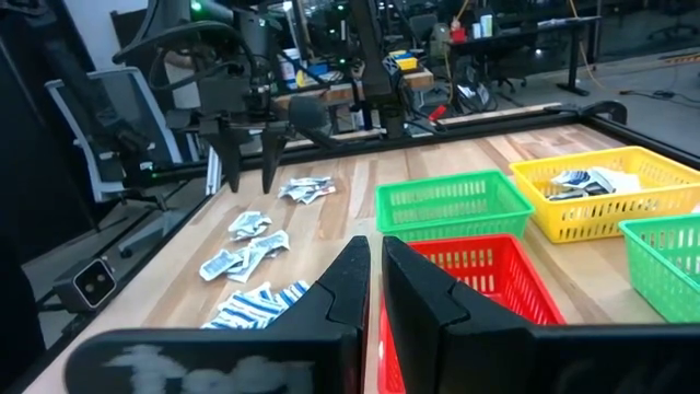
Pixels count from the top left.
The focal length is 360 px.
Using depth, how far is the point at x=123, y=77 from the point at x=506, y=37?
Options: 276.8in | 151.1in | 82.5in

151.1in

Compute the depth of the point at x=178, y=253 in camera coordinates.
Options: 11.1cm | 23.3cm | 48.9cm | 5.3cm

48.9cm

